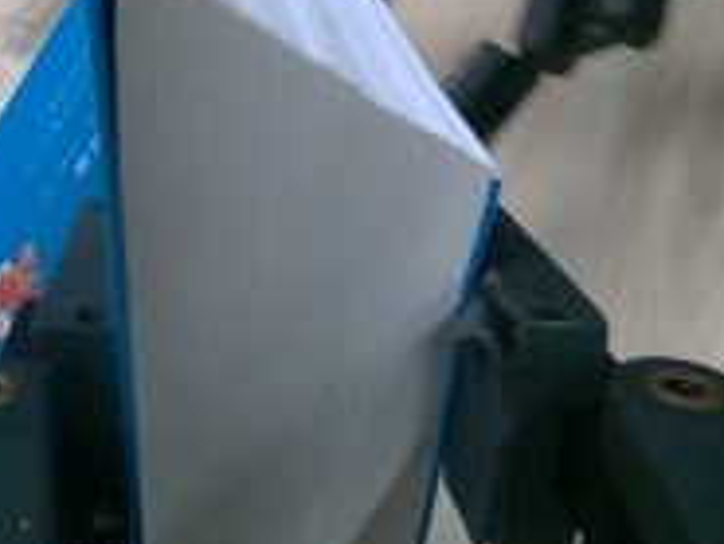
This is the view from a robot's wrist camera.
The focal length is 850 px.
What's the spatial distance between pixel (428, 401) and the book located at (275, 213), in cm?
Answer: Around 3.2 centimetres.
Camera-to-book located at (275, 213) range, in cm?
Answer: Around 7.0 centimetres.
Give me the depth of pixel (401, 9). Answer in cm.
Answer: Around 39.2 centimetres.
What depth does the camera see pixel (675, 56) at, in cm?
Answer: Around 36.5 centimetres.
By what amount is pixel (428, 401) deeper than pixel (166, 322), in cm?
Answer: Around 2.5 centimetres.
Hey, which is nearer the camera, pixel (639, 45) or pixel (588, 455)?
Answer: Pixel (588, 455).
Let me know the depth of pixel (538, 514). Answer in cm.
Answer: Around 8.5 centimetres.
